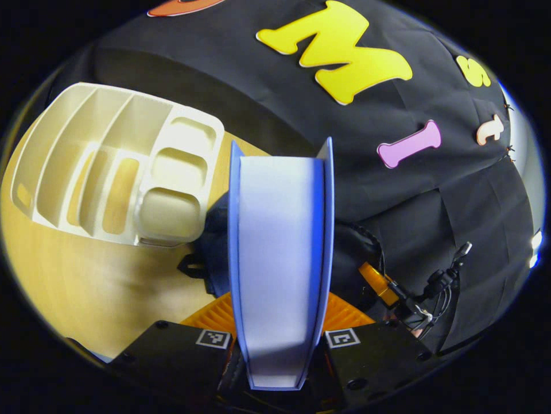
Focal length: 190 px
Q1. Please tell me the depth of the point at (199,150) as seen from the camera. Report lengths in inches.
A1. Close to 10 in.

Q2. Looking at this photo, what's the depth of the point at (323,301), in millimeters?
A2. 71 mm.

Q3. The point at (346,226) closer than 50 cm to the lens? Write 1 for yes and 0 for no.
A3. 1

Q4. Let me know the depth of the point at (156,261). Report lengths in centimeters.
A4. Roughly 29 cm from the viewpoint.

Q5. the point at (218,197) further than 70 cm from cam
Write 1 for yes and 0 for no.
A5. 0

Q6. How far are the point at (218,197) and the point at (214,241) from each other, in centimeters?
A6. Roughly 14 cm.

